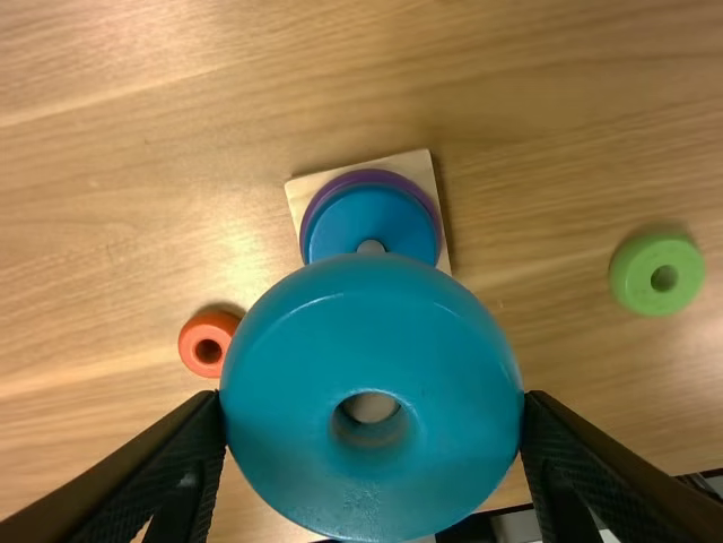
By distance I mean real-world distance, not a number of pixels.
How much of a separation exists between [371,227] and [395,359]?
0.470 feet

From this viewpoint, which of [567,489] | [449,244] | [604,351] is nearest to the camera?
[567,489]

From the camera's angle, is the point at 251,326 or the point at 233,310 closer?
the point at 251,326

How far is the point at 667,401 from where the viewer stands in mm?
310

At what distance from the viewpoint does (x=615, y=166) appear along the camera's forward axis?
265 mm

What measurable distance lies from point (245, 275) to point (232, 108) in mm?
101

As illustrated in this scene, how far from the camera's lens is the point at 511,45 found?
24.6 centimetres

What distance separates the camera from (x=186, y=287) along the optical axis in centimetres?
28.5

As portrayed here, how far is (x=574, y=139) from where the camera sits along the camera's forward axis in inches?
10.24

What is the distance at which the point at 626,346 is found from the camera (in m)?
0.30

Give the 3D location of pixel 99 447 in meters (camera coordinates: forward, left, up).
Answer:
(0.318, 0.193, -0.129)

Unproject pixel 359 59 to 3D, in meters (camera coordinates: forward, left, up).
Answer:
(0.247, 0.003, 0.118)

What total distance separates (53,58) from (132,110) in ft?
0.16

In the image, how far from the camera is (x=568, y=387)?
1.006ft

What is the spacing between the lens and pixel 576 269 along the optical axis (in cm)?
28.3

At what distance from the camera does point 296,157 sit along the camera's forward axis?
0.26m

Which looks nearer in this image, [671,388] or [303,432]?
[303,432]

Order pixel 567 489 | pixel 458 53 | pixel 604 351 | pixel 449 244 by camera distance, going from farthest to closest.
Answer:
pixel 604 351 → pixel 449 244 → pixel 458 53 → pixel 567 489

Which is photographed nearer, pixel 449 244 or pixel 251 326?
pixel 251 326

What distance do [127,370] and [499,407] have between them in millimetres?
293

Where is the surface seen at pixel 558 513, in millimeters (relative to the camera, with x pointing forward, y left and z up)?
(69, -30, -38)

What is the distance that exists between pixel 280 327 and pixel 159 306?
0.791 ft

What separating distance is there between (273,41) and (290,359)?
22.1 centimetres
